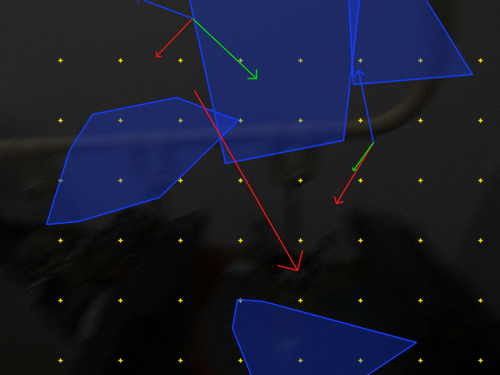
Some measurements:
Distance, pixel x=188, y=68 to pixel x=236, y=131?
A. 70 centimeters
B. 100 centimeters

A.

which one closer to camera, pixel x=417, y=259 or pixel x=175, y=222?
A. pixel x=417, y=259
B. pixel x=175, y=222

A.

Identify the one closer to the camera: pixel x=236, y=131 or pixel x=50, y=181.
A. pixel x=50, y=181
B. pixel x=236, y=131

B.

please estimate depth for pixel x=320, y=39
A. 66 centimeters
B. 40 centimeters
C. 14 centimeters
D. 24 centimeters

A.

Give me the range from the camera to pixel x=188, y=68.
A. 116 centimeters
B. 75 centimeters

B.

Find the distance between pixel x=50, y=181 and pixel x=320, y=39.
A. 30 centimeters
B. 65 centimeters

B.

